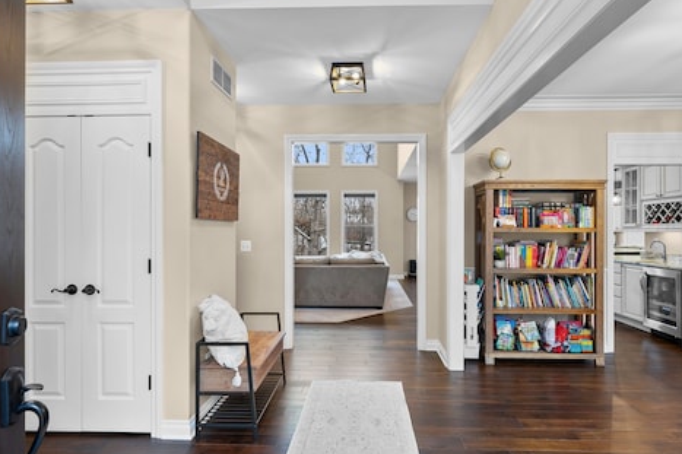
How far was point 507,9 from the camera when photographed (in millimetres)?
2491

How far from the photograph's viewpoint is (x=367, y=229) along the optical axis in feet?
38.9

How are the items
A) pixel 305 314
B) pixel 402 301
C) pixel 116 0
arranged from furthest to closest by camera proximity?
1. pixel 402 301
2. pixel 305 314
3. pixel 116 0

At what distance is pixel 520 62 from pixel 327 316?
5.02 meters

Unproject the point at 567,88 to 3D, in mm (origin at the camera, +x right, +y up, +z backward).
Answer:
(2219, 1358, -4360)

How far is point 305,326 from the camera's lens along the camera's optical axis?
597cm

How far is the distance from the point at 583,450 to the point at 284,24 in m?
3.27

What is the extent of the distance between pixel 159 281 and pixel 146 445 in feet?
3.24

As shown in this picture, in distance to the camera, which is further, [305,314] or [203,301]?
[305,314]

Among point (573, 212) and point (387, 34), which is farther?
point (573, 212)

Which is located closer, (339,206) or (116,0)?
(116,0)

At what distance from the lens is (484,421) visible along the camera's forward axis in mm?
3064

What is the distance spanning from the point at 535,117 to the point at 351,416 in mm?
3538

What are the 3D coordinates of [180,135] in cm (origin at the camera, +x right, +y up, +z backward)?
(-100, 57, -288)

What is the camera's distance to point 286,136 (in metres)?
4.96

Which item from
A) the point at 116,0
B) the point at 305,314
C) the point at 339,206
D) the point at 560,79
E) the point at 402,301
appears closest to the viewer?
the point at 116,0

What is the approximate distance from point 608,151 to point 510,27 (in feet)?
9.70

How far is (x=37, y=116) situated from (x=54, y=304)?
1177 millimetres

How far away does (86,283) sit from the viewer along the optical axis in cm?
291

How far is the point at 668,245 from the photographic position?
20.2 ft

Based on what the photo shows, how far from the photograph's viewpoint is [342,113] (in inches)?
193

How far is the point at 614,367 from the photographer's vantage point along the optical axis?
4.19 m

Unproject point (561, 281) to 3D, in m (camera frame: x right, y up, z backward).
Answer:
(2.19, -0.53, -4.44)
